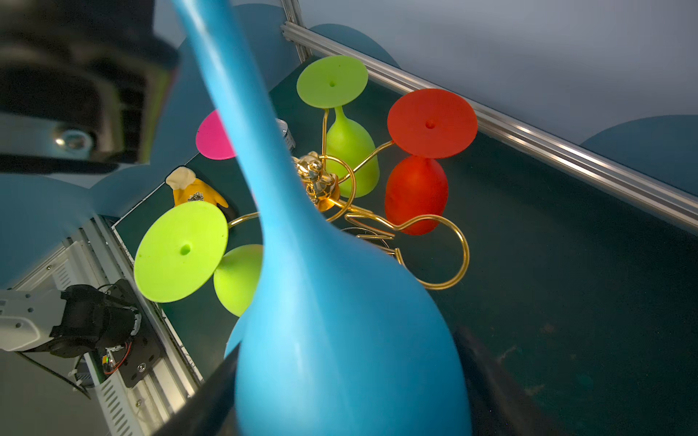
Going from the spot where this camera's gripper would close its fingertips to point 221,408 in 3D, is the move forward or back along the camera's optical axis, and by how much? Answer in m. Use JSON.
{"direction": "back", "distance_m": 0.036}

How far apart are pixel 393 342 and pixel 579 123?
567mm

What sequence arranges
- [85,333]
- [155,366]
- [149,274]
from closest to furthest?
[149,274]
[85,333]
[155,366]

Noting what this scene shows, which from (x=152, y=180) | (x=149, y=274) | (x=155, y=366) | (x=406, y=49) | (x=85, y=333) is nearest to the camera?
(x=149, y=274)

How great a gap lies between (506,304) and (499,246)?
94mm

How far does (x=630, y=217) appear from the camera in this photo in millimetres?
444

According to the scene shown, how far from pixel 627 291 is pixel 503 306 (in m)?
0.193

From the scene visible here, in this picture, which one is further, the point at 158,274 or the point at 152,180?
the point at 152,180

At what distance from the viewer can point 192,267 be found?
0.185 m

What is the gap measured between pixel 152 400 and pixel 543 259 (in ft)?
2.346

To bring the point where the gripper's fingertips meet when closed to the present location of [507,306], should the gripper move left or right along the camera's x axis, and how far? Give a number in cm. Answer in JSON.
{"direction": "right", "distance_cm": 26.0}

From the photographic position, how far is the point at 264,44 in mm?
705

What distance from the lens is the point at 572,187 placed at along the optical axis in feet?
1.579

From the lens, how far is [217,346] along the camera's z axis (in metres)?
0.447

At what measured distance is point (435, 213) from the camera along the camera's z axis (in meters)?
0.305

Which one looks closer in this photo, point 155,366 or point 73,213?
point 155,366

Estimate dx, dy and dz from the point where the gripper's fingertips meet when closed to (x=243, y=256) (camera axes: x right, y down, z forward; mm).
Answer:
(-115, 7, 168)

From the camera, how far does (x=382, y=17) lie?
54.6 centimetres

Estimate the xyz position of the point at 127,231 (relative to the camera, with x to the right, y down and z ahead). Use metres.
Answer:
(-0.536, 0.074, 0.586)

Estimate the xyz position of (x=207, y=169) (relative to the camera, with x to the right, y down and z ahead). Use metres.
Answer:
(-0.376, -0.071, 0.638)

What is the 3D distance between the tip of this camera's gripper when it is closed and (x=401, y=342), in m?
0.045

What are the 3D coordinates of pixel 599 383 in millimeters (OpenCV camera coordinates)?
(354, 249, 353)

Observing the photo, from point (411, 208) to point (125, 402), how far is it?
0.574 meters

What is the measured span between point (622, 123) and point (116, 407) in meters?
0.952

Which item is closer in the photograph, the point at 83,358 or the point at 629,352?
the point at 629,352

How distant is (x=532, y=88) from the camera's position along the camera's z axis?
17.54 inches

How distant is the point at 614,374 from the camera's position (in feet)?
1.163
